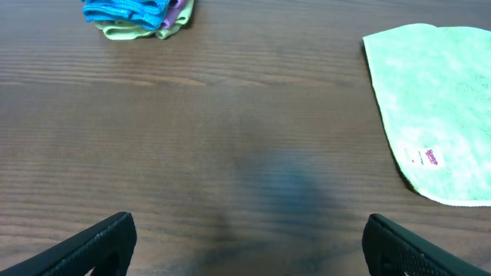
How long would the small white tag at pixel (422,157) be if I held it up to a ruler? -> 3.8 cm
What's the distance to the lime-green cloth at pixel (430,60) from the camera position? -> 34.0 cm
